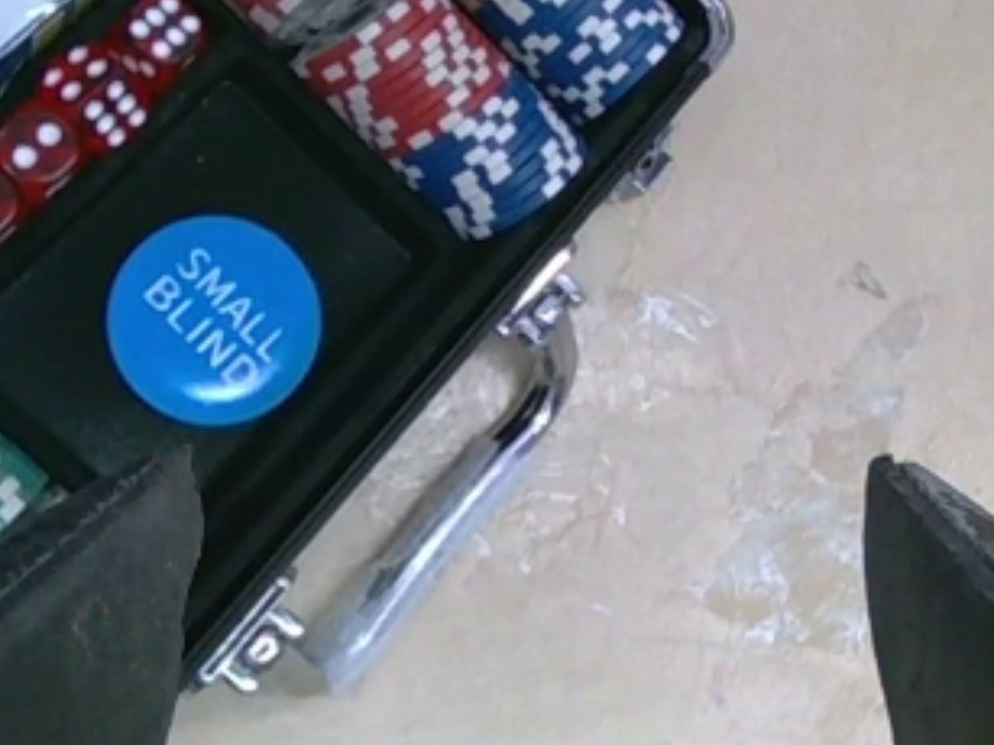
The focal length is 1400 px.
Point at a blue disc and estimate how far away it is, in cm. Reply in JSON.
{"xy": [215, 315], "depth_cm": 32.9}
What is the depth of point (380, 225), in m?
0.353
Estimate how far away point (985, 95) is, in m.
0.454
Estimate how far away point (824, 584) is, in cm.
40.5
